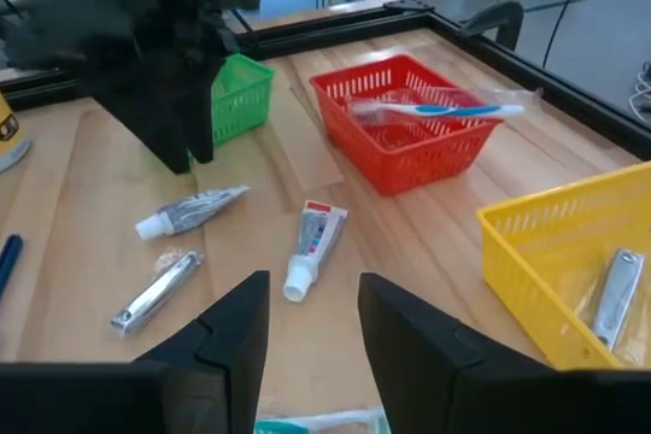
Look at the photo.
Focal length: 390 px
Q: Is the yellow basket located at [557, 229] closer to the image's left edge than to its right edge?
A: no
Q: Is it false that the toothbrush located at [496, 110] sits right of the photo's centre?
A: no
